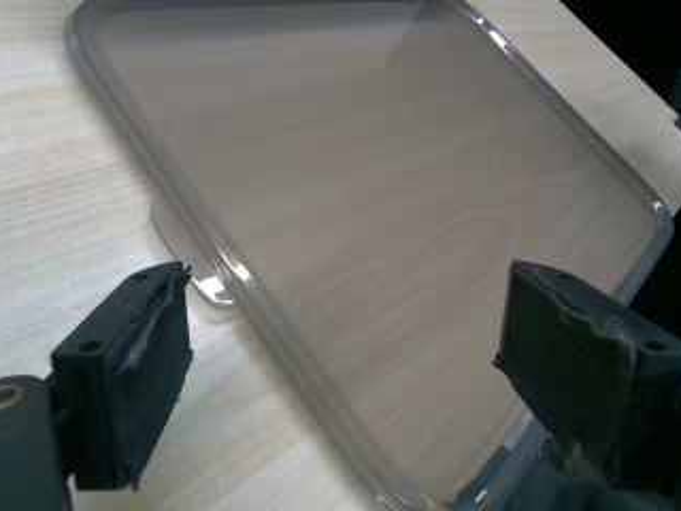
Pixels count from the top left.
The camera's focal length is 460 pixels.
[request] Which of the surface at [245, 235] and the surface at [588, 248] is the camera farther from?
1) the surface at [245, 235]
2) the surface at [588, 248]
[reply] 2)
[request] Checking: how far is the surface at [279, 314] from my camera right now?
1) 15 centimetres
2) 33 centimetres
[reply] 1)
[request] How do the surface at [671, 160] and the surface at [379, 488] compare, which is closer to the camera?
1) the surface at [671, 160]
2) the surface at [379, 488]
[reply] 2)
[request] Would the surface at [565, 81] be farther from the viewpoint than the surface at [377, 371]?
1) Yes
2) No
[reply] 1)
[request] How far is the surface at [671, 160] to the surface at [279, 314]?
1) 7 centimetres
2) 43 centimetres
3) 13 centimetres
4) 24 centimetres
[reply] 2)
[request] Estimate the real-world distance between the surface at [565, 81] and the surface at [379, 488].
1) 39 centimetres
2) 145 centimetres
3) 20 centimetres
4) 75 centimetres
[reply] 1)
